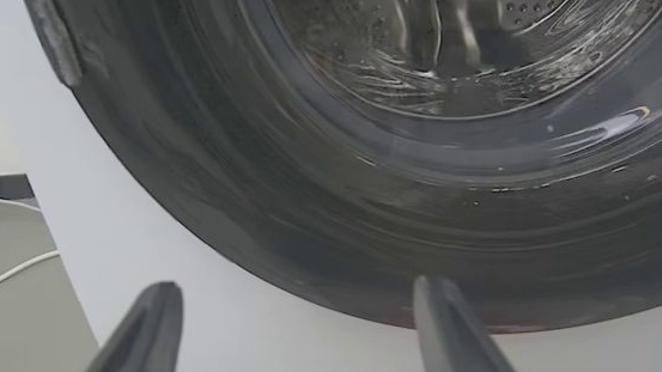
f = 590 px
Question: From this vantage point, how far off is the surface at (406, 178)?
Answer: It's 0.369 meters away.

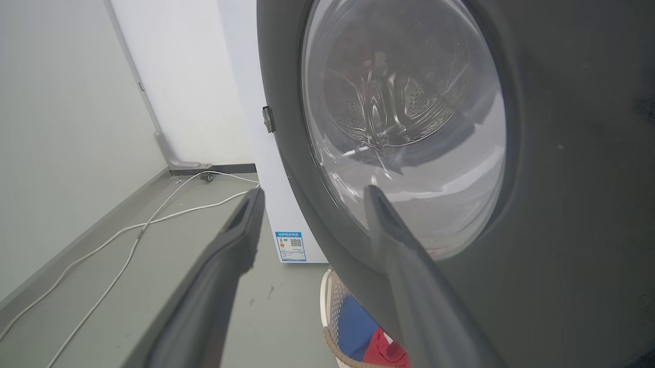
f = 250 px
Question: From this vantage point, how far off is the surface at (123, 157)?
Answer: It's 0.989 meters away.

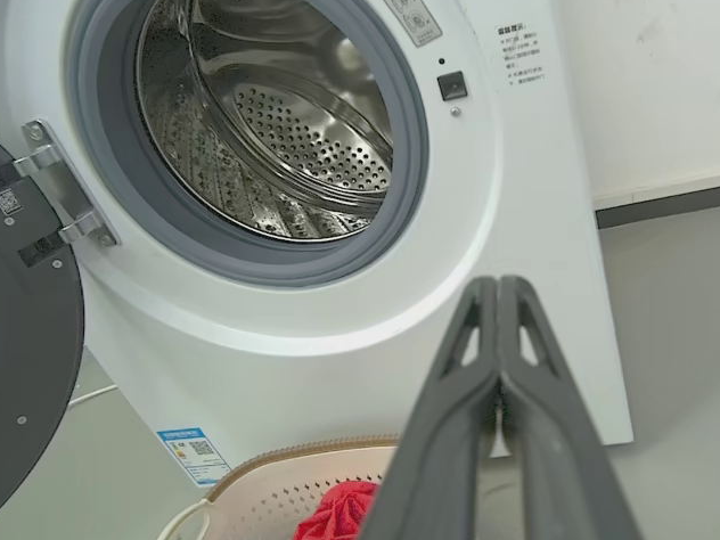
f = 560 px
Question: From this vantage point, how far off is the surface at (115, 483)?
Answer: It's 1.019 meters away.

